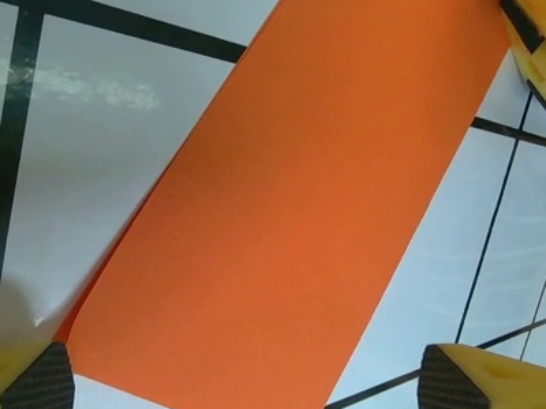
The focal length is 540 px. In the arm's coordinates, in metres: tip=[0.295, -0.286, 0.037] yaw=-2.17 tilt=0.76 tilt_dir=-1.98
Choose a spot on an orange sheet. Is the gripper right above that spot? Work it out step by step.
Orange sheet: at (227, 311)
Going straight down, the gripper lands at: (154, 301)
Error right in the picture ≈ 0.020 m
Error up in the picture ≈ -0.011 m
Picture right, in the arm's axes = (cos(yaw), sin(yaw)) = (cos(-2.17), sin(-2.17)) = (-0.564, -0.826)
Picture up, in the arm's axes = (-sin(yaw), cos(yaw)) = (0.826, -0.564)
Move = error right · picture right + error up · picture up = 0.020 · (-0.564, -0.826) + (-0.011) · (0.826, -0.564) = (-0.020, -0.010) m
New position = tip + move = (0.295, -0.286) + (-0.020, -0.010) = (0.275, -0.296) m
Distance to move = √((-0.020)² + (-0.010)²) = 0.022 m
Lined up (within 0.02 m)? 0.022 ≥ 0.02, so no
